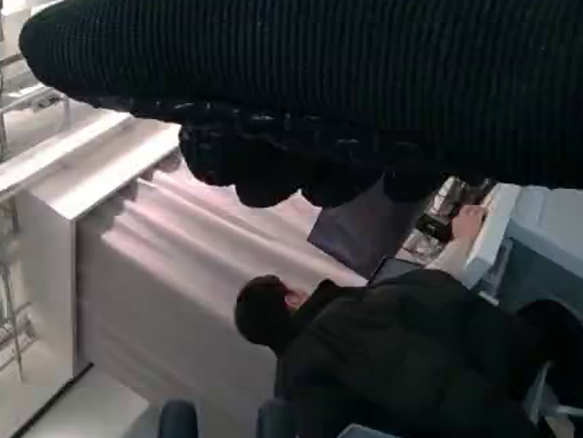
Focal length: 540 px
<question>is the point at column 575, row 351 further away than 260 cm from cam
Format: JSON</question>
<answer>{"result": false}</answer>
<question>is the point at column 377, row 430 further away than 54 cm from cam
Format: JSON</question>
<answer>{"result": true}</answer>
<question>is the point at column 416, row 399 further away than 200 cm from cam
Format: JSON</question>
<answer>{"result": false}</answer>
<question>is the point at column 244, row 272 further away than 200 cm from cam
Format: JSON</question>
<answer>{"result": true}</answer>
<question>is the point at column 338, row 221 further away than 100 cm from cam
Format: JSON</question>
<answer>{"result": true}</answer>
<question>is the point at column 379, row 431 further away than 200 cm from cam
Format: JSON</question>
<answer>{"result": false}</answer>
